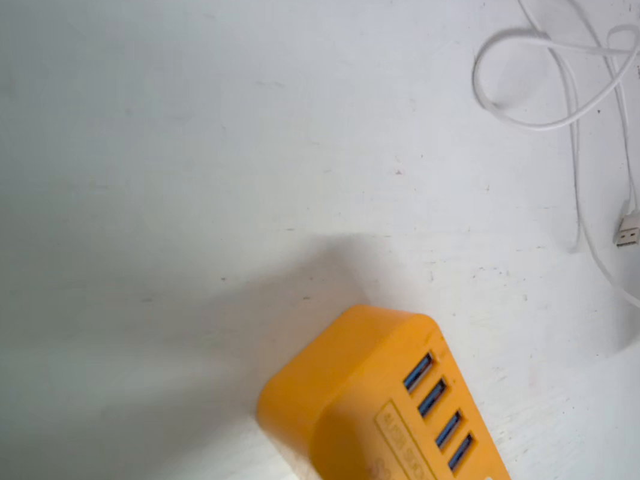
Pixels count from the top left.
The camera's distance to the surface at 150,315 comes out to 105 mm.
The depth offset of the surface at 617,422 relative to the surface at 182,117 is 111 mm.
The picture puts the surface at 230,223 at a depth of 115 mm.
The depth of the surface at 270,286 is 119 mm.
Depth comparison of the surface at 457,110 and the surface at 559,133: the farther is the surface at 559,133.
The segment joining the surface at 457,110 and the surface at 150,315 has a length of 128 mm.
